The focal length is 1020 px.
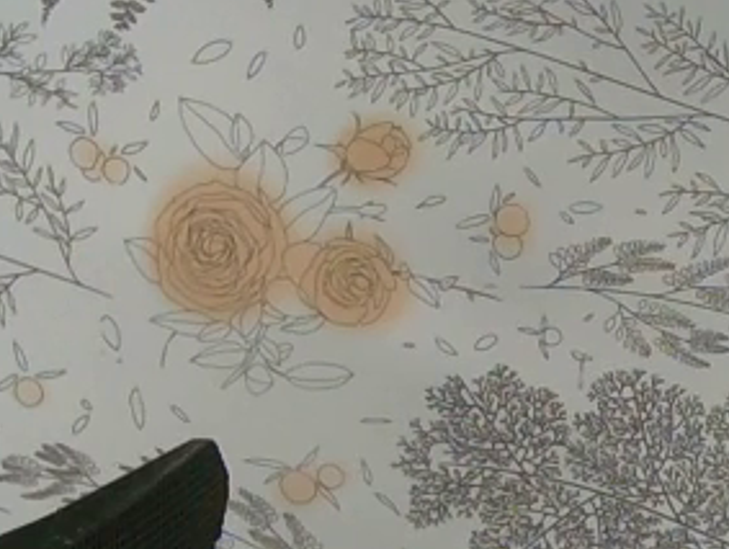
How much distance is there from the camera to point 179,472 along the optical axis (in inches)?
5.25

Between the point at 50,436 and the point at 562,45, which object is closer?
the point at 562,45

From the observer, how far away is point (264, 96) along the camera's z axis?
1.007ft

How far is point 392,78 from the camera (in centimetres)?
29.9

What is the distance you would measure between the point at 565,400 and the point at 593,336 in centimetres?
2.2

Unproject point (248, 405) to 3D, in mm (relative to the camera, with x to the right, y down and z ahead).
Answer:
(-35, 41, 320)

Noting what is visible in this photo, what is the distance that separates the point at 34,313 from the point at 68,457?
46 millimetres

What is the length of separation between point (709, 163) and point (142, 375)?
18.3 cm

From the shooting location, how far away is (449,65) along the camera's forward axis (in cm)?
29.6

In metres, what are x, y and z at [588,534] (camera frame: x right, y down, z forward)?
(0.069, 0.081, 0.305)

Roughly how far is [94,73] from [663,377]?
19.1cm

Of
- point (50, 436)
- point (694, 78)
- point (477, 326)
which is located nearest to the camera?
point (694, 78)

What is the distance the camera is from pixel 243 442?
321 millimetres

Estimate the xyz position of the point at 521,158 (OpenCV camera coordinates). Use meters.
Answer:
(0.046, -0.034, 0.295)

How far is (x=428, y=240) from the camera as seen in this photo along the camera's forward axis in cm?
30.3

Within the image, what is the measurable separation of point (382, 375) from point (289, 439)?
0.118ft

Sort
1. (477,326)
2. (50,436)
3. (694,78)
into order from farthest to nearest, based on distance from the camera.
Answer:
1. (50,436)
2. (477,326)
3. (694,78)

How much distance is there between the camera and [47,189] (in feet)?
1.06

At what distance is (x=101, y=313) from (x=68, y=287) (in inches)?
0.50

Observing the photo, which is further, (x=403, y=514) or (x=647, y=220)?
(x=403, y=514)

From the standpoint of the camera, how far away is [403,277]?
1.003 ft

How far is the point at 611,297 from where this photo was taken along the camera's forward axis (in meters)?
0.29
